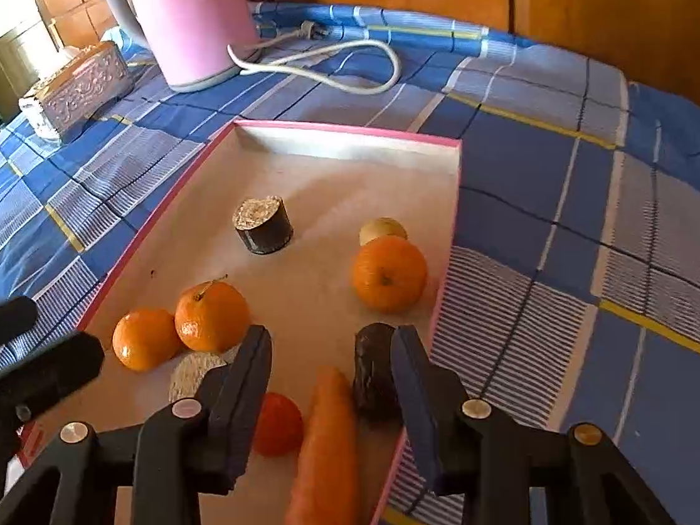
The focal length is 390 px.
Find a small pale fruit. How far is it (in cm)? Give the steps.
Position in the image: (382, 229)
Endpoints: (359, 233), (403, 226)
Size in pixels = sqrt((403 - 359)^2 + (233 - 226)^2) = 45 px
Real size ≈ 2.5 cm
Depth = focal length * real size / size in pixels = 390 * 2.5 / 45 = 21.7 cm
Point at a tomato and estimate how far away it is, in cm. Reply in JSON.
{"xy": [279, 425], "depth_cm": 14.9}
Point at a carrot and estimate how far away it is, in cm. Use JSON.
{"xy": [323, 471], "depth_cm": 13.1}
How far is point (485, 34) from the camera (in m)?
0.393
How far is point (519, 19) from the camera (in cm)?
36.8
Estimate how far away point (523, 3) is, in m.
0.350
